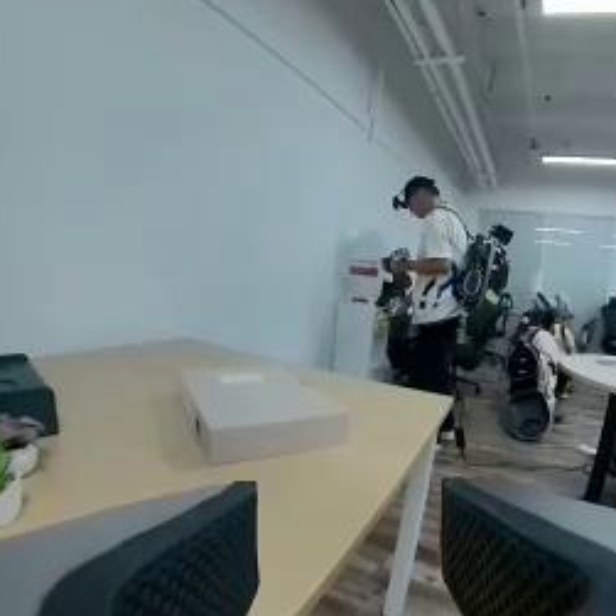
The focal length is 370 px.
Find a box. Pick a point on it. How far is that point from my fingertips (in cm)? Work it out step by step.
Where the fingertips would meet: pixel (368, 472), depth ≈ 11.0 cm
Box: pixel (263, 411), depth ≈ 55.1 cm
Forward = object depth - fingertip depth = 55.1 - 11.0 = 44.1 cm
Right of the fingertips ≈ -13.0 cm
Down from the fingertips ≈ 11.5 cm
Straight-line distance = sqrt(forward^2 + right^2 + down^2) = sqrt(44.1^2 + (-13.0)^2 + 11.5^2) = 47.4 cm
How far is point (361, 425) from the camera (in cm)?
67.1
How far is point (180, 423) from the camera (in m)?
0.593
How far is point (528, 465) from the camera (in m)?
1.934
